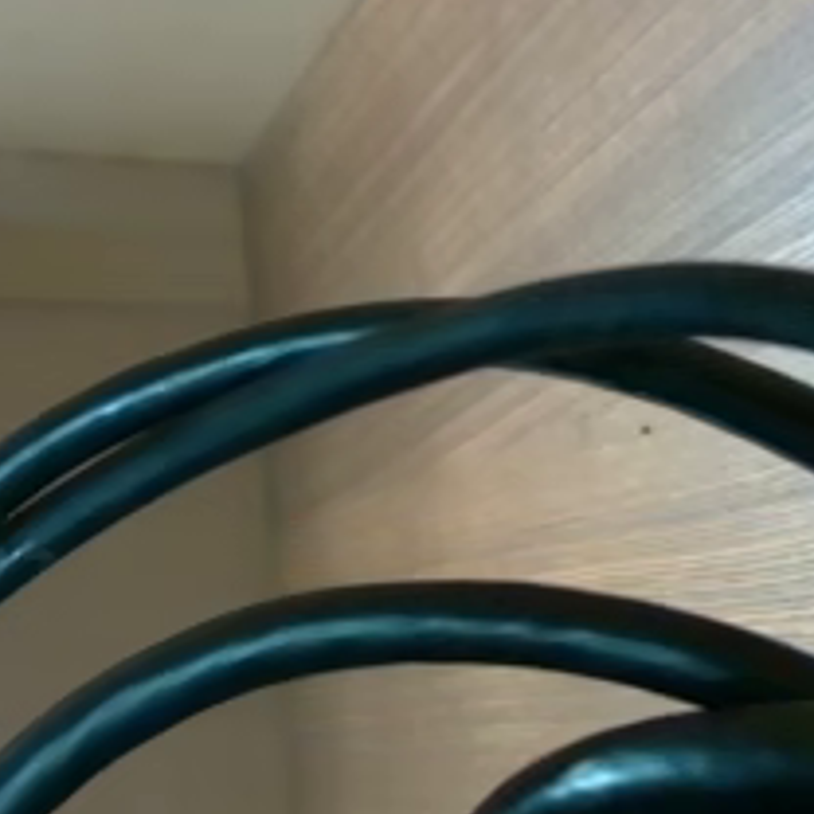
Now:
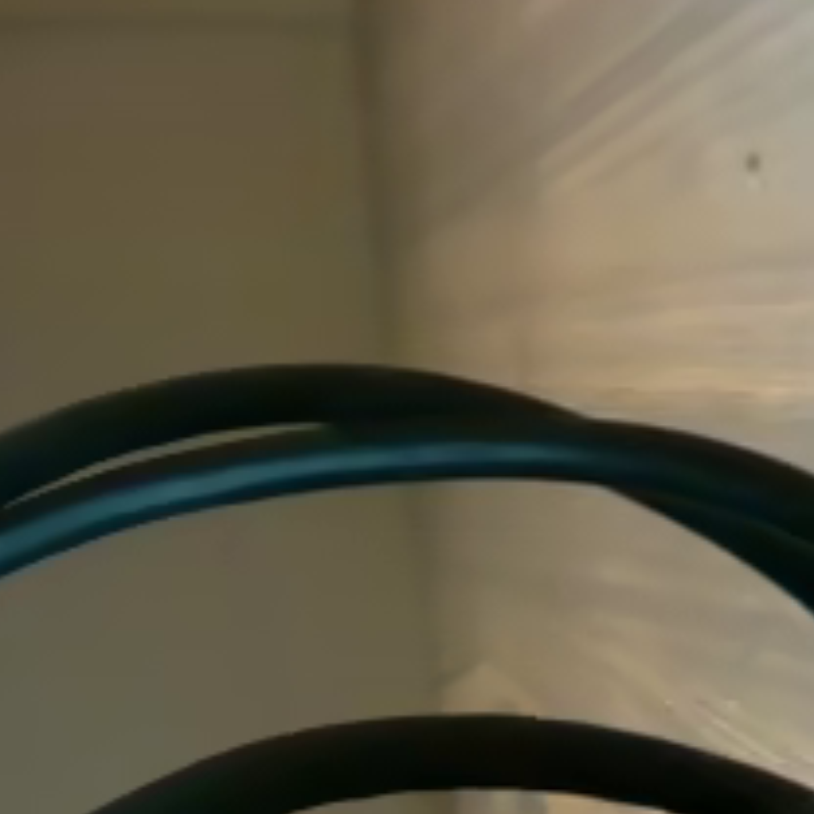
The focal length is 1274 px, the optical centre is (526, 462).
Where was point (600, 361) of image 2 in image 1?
hidden
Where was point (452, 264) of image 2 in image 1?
[340, 535]
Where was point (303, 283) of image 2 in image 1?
[187, 555]
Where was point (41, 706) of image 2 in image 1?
out of view
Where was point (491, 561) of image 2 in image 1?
out of view
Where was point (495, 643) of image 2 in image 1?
out of view
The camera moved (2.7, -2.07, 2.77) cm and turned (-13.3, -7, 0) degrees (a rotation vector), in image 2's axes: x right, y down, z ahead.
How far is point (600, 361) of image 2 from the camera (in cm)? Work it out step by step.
Same point in image 1: hidden, so can't triangulate
Depth by eye ≈ 58.3 cm
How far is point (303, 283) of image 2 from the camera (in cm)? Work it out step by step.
Same point in image 1: (187, 555)
Lens distortion: small
With the camera's turn undone = (187, 555) rotated by (13.3, 7, 0) degrees = (347, 258)
Shift in x = 347 - 303 = 44 px
Pixels from centre = 347 - 526 = -179 px
Depth = (focal length * move right - pixels from centre * move ahead) / shift = (1274 * 2.7 - (-179) * 2.77) / 44 = (3439.8 - (-495.83)) / 44 = 3935.63 / 44 = 89.4 cm
